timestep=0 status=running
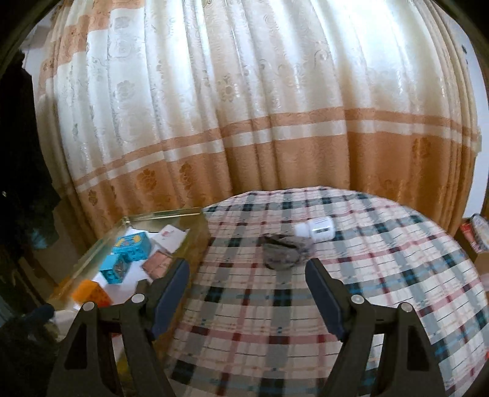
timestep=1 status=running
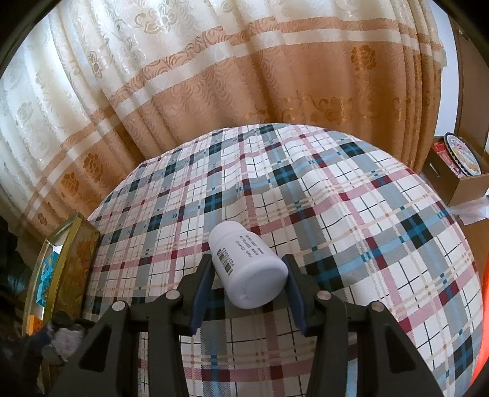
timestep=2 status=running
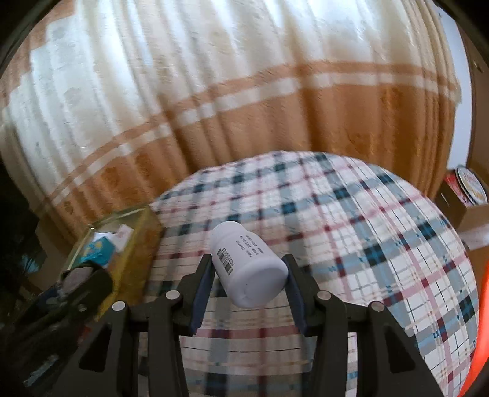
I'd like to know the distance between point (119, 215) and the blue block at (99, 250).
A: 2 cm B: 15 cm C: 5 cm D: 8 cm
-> D
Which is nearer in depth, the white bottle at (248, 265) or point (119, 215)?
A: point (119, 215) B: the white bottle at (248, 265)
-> B
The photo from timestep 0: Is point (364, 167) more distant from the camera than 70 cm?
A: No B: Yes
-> A
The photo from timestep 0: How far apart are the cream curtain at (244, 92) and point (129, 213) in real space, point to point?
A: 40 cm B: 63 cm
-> B
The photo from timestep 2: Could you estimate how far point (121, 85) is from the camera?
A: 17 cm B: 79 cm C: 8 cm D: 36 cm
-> D
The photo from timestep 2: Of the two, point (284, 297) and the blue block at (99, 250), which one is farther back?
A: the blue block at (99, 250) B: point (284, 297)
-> A
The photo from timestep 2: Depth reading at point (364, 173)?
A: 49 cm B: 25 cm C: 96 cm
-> B
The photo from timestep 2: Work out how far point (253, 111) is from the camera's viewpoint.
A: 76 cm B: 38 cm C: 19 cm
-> B
